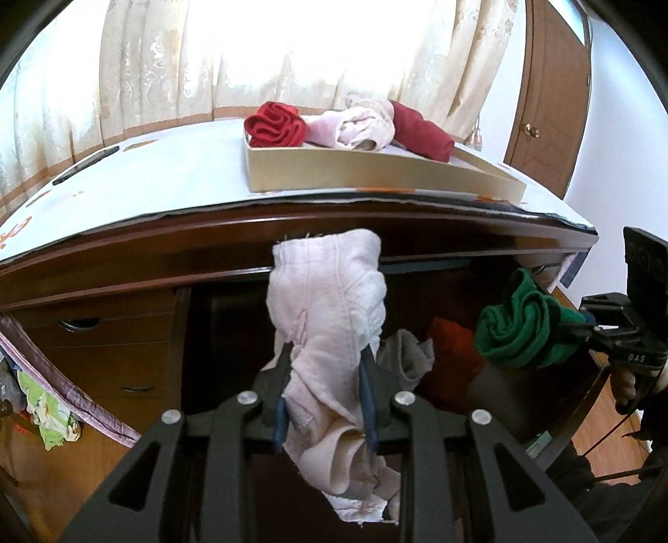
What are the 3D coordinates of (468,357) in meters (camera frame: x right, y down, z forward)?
(0.143, 0.074, 0.224)

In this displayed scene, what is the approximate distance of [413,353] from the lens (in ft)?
0.605

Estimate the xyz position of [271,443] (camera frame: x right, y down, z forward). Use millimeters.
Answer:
(-17, 48, 65)

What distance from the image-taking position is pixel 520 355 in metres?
0.159

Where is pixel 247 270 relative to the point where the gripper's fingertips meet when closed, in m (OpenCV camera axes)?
(-0.053, -0.044, 0.036)

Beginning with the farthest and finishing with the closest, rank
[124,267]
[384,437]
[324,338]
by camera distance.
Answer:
[124,267] → [324,338] → [384,437]

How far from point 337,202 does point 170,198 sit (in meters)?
0.109

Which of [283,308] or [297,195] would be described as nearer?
[283,308]

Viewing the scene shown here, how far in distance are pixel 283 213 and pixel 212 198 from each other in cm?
4.5

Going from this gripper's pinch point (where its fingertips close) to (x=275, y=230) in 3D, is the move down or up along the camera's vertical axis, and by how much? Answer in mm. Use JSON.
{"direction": "up", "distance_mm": 67}

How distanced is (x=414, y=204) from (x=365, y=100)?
23.6 centimetres

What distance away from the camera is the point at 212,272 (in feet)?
0.523

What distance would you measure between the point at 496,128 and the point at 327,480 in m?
1.177

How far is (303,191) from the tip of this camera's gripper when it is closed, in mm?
96

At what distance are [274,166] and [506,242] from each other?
0.244m

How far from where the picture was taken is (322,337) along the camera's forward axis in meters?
0.104

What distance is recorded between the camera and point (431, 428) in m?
0.062

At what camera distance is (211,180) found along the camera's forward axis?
0.163 meters

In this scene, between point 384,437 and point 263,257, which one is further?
point 263,257

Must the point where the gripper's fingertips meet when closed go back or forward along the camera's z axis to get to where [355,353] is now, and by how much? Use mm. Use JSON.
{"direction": "back", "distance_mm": 29}

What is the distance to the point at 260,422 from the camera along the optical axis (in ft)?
0.236

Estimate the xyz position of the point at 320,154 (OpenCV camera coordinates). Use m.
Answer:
(-0.004, -0.081, 0.145)

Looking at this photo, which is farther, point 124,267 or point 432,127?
point 432,127

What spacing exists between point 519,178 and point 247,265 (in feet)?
1.927

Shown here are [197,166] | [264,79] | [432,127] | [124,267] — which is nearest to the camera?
[124,267]

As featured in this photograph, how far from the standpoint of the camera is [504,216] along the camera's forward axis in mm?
198

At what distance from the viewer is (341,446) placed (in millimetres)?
87
